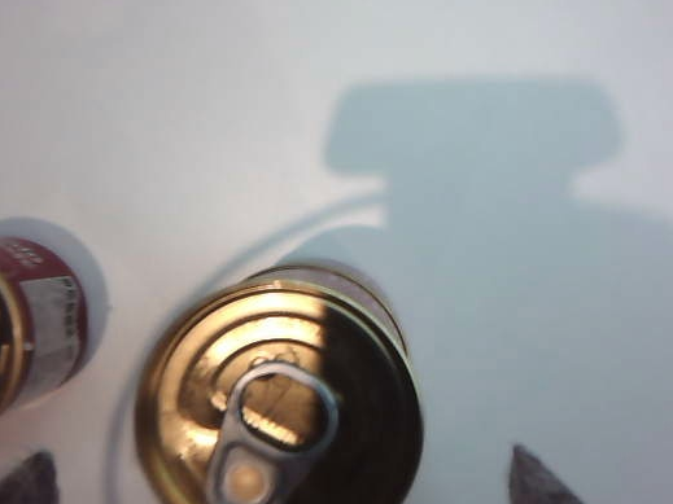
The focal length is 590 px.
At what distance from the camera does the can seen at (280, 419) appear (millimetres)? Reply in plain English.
Roughly 112 mm.
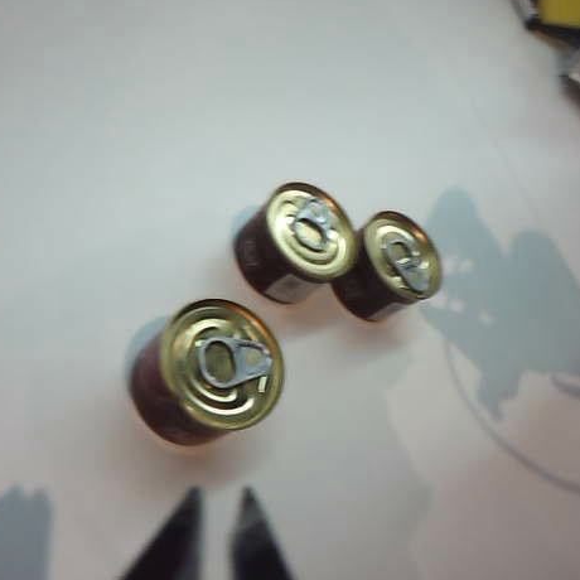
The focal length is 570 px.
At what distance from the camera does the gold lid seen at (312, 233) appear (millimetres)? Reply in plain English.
Roughly 282 mm.
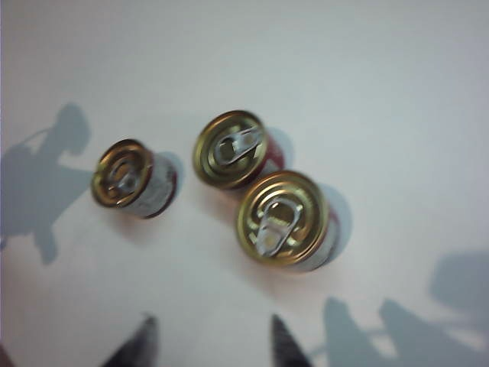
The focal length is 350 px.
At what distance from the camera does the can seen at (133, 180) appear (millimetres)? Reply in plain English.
Roughly 255 mm.
